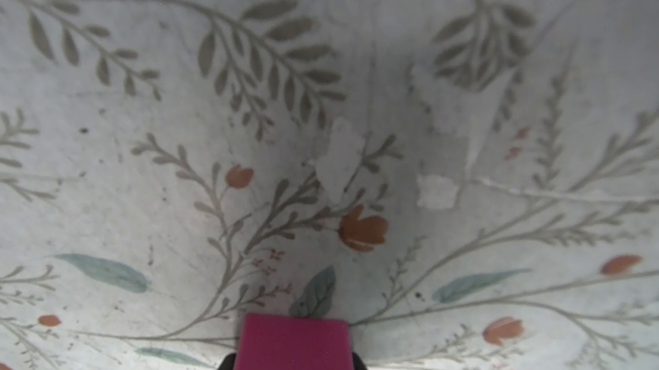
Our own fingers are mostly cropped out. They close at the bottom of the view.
1. In the hand cam, gripper up or down to aim squarely at the held pink brick at x=293, y=355?
Up
